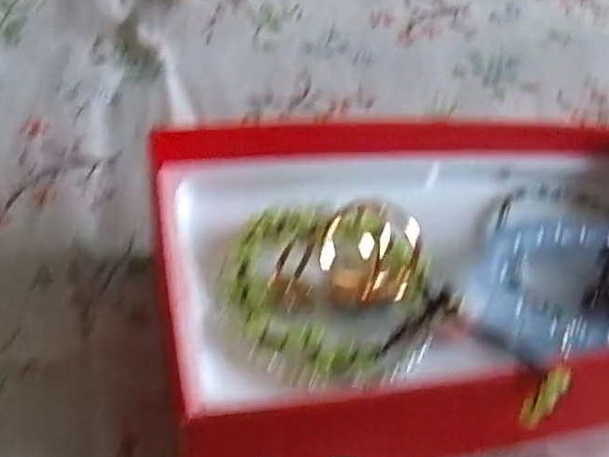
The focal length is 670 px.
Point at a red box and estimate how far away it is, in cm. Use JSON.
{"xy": [397, 424], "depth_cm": 16.0}
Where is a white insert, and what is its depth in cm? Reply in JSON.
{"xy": [449, 194], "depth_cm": 21.1}
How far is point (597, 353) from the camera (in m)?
0.159
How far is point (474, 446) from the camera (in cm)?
18.9
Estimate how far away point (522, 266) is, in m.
0.194
